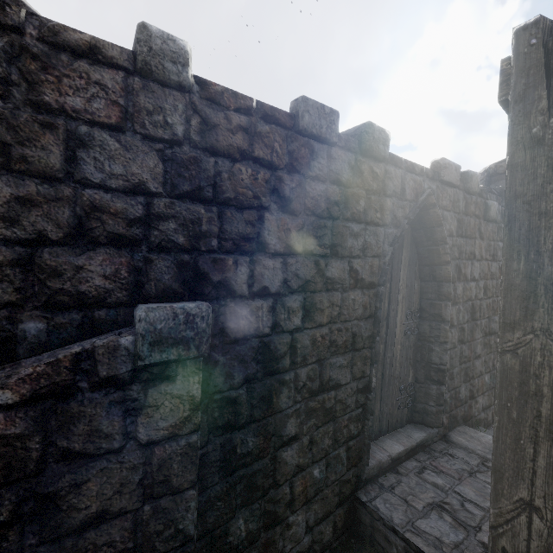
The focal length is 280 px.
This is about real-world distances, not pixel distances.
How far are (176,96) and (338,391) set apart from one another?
353 centimetres

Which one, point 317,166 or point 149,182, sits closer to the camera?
point 149,182

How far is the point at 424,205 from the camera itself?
171 inches

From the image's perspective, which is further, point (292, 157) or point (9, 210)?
point (292, 157)

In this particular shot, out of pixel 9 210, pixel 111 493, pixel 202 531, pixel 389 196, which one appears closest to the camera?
pixel 9 210

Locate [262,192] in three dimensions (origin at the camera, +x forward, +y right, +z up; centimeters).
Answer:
(263, -14, 80)

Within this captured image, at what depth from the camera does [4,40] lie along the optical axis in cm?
163

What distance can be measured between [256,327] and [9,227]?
1910 mm

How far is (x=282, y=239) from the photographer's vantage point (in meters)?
2.81

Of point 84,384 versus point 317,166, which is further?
point 317,166

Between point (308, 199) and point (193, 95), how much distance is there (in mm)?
1398

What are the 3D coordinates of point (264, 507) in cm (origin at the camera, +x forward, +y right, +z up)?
(285, -12, -239)

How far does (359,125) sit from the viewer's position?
3.35m

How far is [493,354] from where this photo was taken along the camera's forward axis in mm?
6289

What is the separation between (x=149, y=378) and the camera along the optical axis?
1.89 meters

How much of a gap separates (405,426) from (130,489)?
4.82m

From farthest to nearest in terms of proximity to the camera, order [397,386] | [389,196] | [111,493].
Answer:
[397,386] → [389,196] → [111,493]

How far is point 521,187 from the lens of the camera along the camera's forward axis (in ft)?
4.03

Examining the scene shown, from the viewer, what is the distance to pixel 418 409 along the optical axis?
5148 mm

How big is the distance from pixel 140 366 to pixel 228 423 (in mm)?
1131

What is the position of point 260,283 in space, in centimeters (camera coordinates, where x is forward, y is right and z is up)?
(269, -16, -7)

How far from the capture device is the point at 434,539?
10.6ft

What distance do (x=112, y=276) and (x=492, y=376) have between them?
25.5 ft
